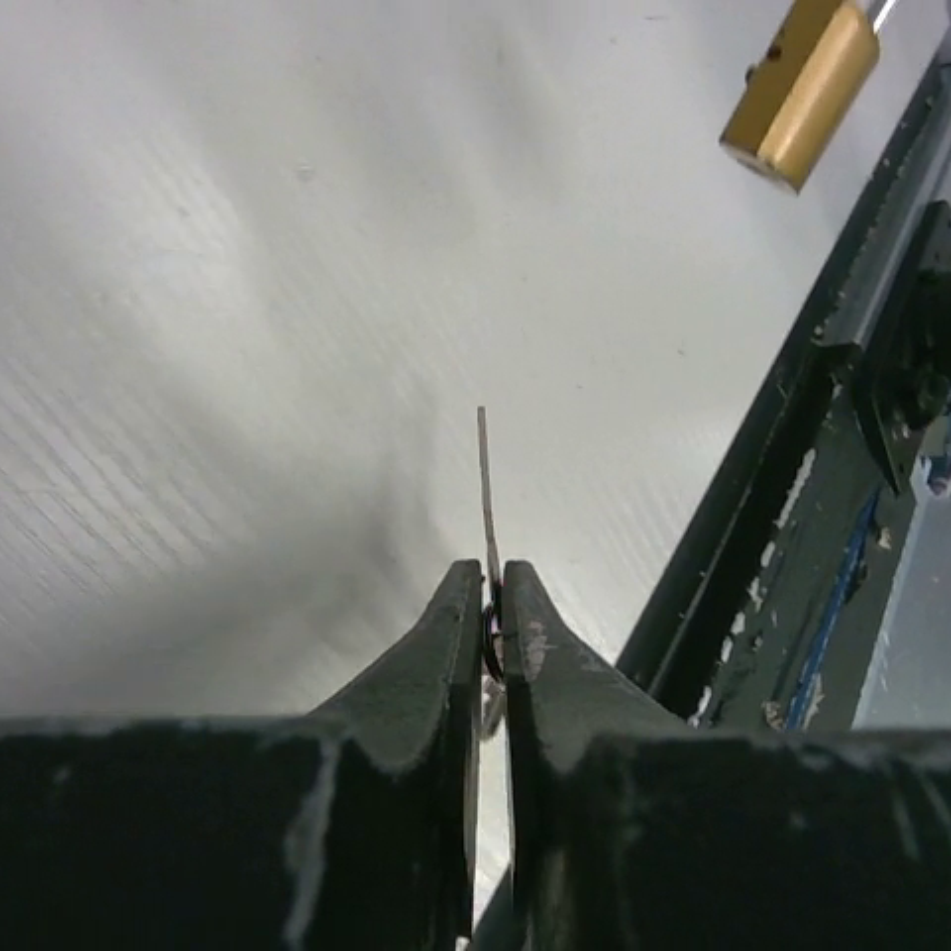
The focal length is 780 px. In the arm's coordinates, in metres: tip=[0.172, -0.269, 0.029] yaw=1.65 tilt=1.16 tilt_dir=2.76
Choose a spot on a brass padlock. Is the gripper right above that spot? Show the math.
Brass padlock: at (819, 60)
Going straight down, the gripper lands at: (414, 571)
Gap right in the image ≈ 0.011 m
Gap up in the image ≈ 0.081 m
Image right, in the arm's axes = (cos(yaw), sin(yaw)) = (cos(1.65), sin(1.65)) = (-0.079, 0.997)
Image up, in the arm's axes = (-sin(yaw), cos(yaw)) = (-0.997, -0.079)
Move = gap right * image right + gap up * image up = 0.011 * (-0.079, 0.997) + 0.081 * (-0.997, -0.079) = (-0.082, 0.005) m
Target = tip + move = (0.172, -0.269) + (-0.082, 0.005) = (0.090, -0.264) m
Length of the move = sqrt((-0.082)^2 + 0.005^2) = 0.082 m
Lined up (within 0.02 m)? 0.082 >= 0.02, so no
